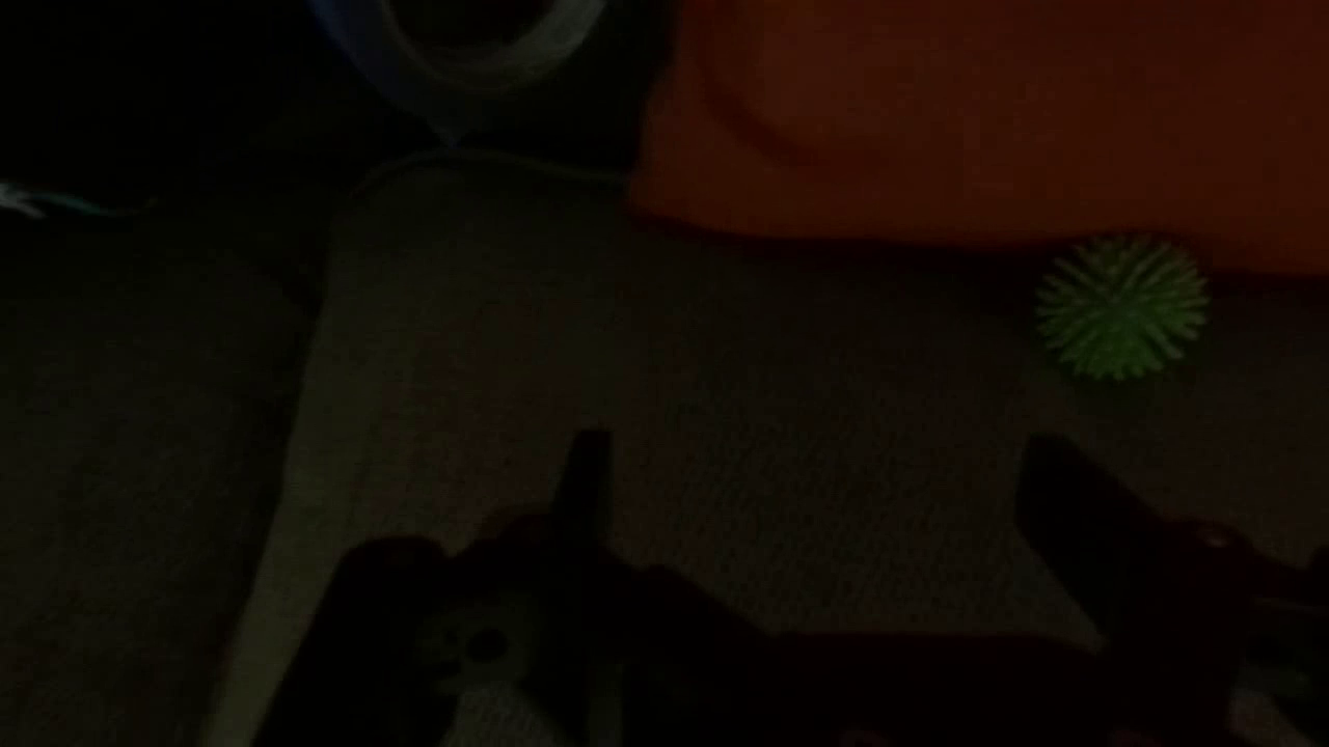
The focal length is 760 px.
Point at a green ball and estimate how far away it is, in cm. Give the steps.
Location: (1123, 299)
Opposite edges: (1122, 236), (1122, 380)
Size in pixels = 380 - 236 = 144 px
Physical size ~ 3.6 cm
Distance from the camera = focal length * physical size / size in pixels = 760 * 3.6 / 144 = 19.0 cm
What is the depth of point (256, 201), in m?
0.28
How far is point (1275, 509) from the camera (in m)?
0.18
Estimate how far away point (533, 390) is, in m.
0.22
